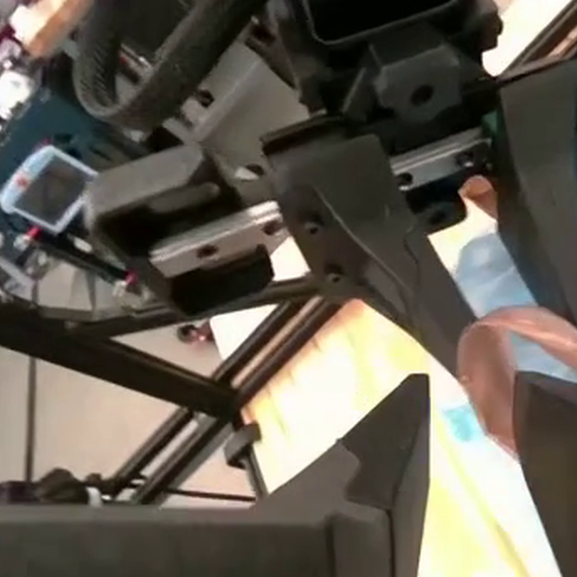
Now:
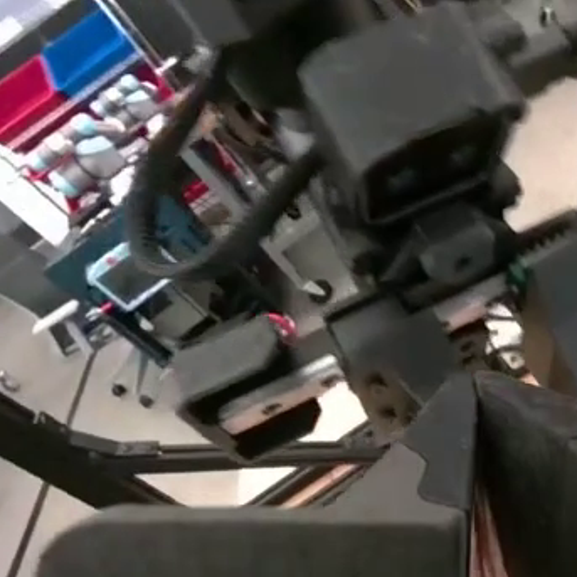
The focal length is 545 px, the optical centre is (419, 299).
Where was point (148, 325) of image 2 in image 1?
[85, 244]
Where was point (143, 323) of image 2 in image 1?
[79, 243]
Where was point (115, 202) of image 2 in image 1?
[4, 115]
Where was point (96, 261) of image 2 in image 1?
[6, 185]
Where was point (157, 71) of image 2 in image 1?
out of view
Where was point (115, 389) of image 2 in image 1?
hidden
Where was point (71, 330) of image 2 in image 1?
[3, 265]
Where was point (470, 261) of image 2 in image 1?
moved
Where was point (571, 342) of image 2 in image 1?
moved
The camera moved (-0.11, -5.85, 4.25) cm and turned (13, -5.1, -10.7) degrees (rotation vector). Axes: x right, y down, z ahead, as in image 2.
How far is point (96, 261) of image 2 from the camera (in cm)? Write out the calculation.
In image 1: (6, 185)
Lens distortion: too large to triangulate
Estimated depth ≈ 220.3 cm
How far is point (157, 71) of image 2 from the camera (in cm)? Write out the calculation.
In image 1: out of view, so can't triangulate
Estimated depth ≈ 339.5 cm
